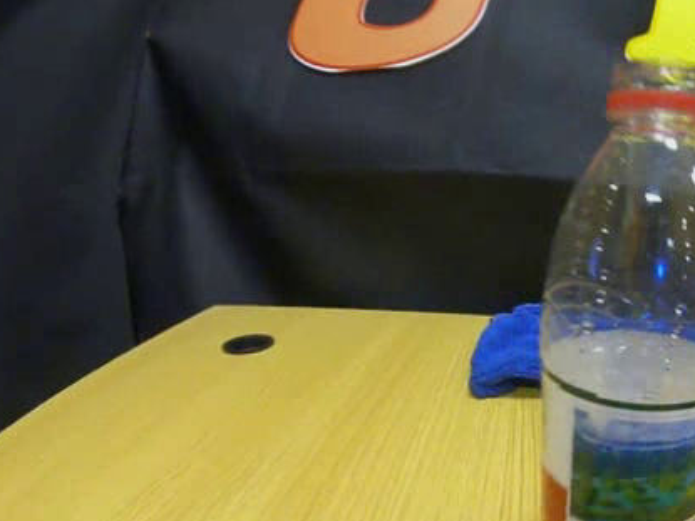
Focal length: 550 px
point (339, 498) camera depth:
9.8 in
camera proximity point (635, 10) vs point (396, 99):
Point (635, 10)
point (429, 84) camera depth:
23.4 in
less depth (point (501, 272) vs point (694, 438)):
Point (694, 438)
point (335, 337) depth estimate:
20.6 in
